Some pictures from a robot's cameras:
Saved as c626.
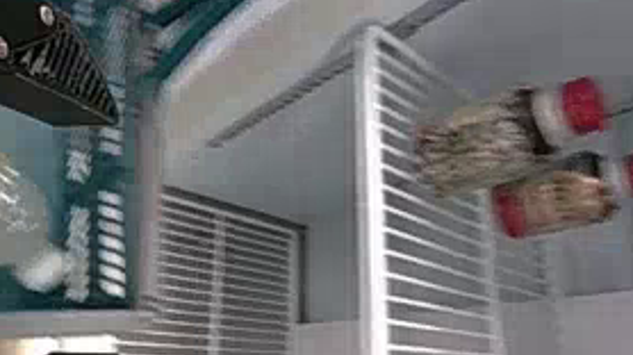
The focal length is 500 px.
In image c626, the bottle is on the right.
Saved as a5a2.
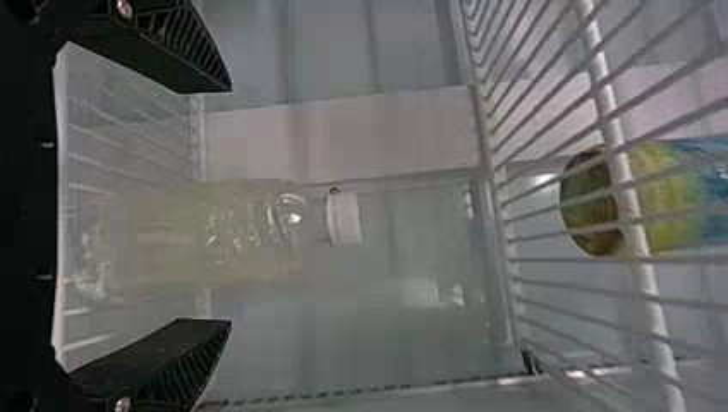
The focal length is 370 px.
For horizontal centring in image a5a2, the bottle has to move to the right.
